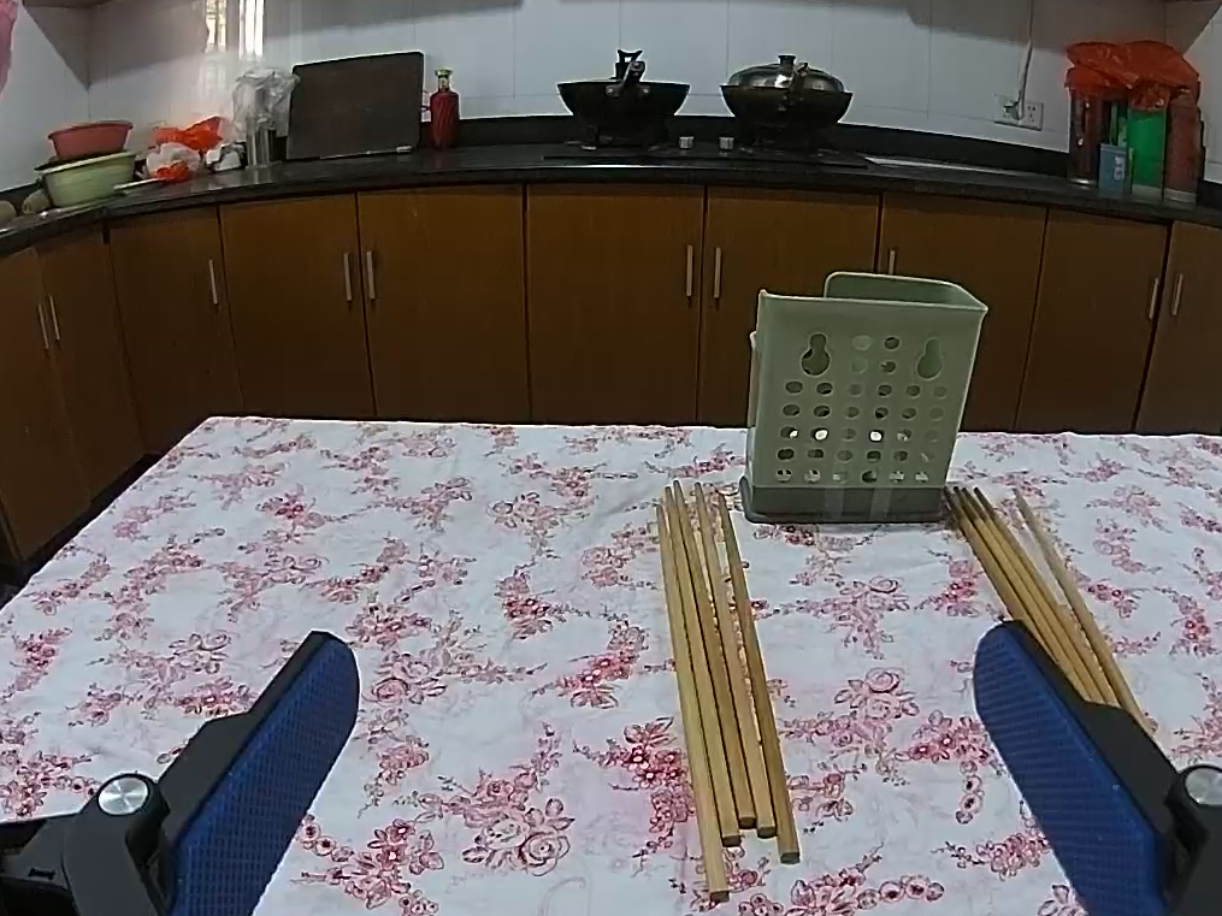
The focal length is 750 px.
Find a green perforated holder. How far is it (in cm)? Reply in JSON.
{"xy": [856, 397], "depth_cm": 42.6}
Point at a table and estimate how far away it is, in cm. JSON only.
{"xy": [68, 602], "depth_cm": 32.1}
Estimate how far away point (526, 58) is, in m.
1.900
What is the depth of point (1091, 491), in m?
0.501
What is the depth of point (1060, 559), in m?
0.418
